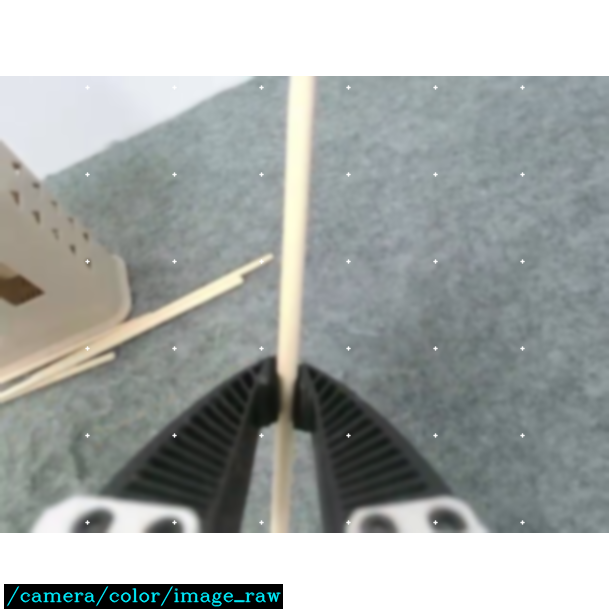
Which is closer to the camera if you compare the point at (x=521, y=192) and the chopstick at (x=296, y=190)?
the chopstick at (x=296, y=190)
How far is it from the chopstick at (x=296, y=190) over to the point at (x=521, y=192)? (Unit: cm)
approx. 25.3 cm
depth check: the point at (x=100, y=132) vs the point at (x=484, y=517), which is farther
the point at (x=100, y=132)
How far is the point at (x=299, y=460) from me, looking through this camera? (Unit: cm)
approx. 24.5 cm
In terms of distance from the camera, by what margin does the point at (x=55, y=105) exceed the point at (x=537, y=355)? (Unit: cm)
approx. 13.4 cm
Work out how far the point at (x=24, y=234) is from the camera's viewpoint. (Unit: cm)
approx. 24.3 cm
